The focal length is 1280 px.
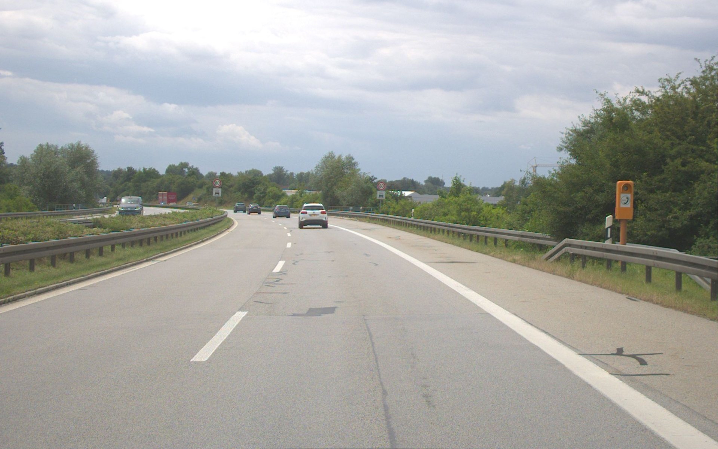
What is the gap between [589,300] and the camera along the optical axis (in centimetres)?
2075

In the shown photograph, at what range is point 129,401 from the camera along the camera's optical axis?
33.2 ft

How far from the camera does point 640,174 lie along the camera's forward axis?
1242 inches

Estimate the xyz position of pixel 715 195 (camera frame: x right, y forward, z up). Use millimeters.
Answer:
(8237, 29448, 558)

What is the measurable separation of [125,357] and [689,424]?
20.7 ft

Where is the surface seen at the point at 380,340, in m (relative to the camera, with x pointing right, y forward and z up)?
(0.28, 14.85, -1.39)

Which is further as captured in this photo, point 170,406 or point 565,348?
point 565,348

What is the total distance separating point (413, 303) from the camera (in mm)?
20254

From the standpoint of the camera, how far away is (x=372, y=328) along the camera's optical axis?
16.3 metres

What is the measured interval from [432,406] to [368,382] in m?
1.46

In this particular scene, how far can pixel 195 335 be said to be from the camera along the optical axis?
15492mm

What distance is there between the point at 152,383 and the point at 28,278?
13.4 m

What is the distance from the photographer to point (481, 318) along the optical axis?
17555mm

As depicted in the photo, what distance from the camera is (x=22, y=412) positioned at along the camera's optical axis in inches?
383

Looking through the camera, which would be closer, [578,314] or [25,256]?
[578,314]

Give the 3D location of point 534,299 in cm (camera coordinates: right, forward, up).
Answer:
(292, 2102, -130)

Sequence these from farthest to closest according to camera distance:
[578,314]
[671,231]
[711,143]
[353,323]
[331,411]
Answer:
[711,143]
[671,231]
[578,314]
[353,323]
[331,411]

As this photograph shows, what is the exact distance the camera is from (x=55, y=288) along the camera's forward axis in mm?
23347

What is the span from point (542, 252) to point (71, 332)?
19018 mm

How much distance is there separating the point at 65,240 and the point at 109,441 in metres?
21.2

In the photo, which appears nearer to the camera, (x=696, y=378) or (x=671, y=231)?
(x=696, y=378)

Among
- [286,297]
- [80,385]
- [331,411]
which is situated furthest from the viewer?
[286,297]

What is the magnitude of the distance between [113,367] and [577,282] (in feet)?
48.2
